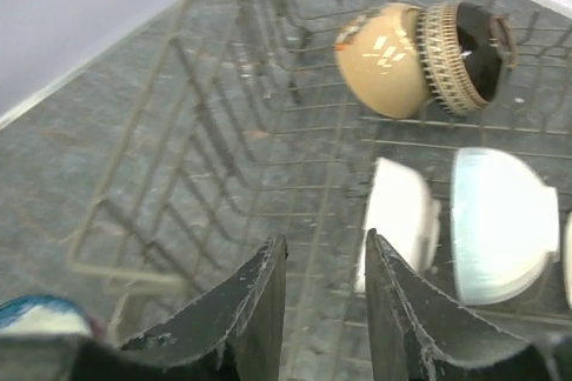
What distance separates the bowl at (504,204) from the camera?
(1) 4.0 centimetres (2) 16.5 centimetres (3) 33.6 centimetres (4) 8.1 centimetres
3
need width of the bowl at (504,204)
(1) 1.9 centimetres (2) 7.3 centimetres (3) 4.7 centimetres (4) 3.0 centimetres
2
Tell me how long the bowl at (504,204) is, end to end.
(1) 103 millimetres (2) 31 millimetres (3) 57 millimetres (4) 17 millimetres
1
